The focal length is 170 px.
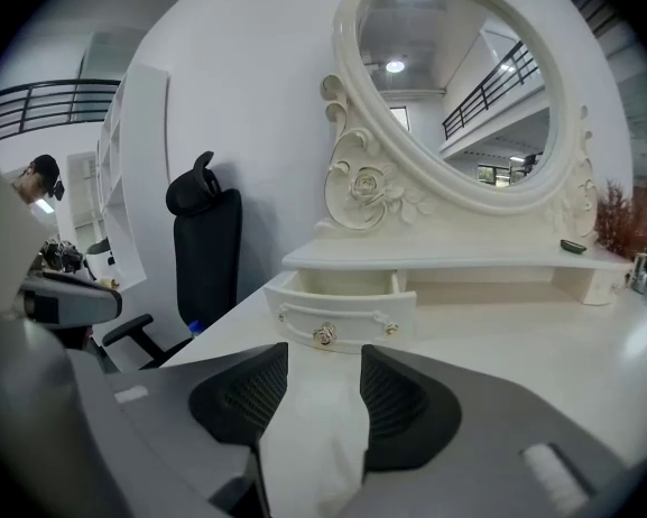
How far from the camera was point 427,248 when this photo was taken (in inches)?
8.98

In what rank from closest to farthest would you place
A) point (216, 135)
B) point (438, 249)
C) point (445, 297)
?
point (438, 249), point (445, 297), point (216, 135)

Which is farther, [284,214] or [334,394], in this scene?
[284,214]

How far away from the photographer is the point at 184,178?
0.466m

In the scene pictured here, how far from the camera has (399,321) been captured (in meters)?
0.156

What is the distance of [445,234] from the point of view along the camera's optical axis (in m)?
0.264

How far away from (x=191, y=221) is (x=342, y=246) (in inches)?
22.65

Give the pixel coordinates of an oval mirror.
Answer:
(452, 94)

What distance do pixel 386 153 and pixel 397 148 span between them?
0.83 inches

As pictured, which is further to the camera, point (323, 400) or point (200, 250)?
point (200, 250)

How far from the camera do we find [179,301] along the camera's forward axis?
0.603 m

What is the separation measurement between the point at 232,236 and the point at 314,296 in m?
0.324

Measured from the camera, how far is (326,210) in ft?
1.084

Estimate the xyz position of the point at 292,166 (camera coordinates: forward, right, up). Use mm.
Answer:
(415, -83, 243)

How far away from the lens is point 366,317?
0.524ft

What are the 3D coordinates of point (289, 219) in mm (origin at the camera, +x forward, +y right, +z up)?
(463, -94, 111)

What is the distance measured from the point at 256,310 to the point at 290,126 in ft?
1.475

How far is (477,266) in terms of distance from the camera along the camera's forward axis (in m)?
0.178
